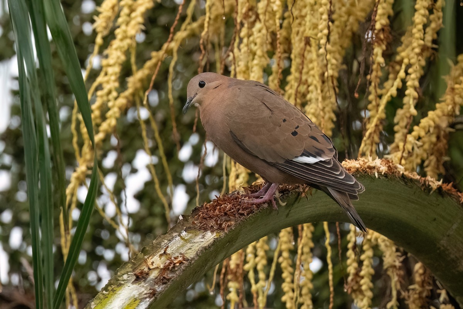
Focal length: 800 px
The scene depth at the brown dove @ (x=270, y=139) is 0.91 m.
Of the two, the spot at pixel (x=413, y=216) and the spot at pixel (x=9, y=142), the one nearest the camera is the spot at pixel (x=413, y=216).
The spot at pixel (x=426, y=258) appears at a camera distance of 0.89 m.
The camera's distance to the spot at pixel (x=338, y=13) comes out to 0.92 m.
